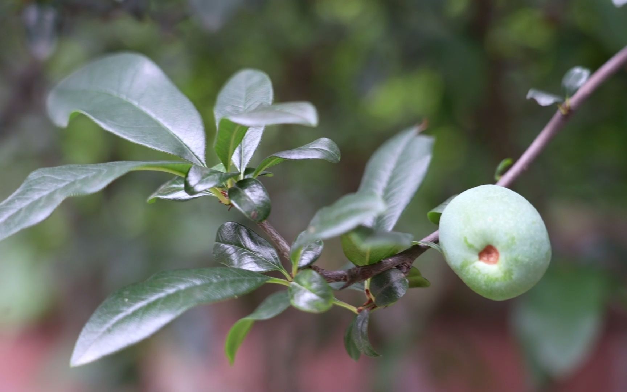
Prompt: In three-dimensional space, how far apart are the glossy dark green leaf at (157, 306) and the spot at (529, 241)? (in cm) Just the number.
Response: 12.0

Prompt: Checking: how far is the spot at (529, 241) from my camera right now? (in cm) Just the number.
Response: 25.3

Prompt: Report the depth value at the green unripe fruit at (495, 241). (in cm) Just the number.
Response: 25.4

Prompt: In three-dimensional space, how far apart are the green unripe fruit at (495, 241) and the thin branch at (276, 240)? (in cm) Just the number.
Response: 7.5

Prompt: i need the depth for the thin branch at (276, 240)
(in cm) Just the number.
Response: 27.9

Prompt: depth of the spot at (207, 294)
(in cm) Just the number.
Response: 25.4

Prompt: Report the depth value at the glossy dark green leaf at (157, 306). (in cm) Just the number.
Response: 25.1

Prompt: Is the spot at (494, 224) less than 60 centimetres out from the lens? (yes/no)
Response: Yes.

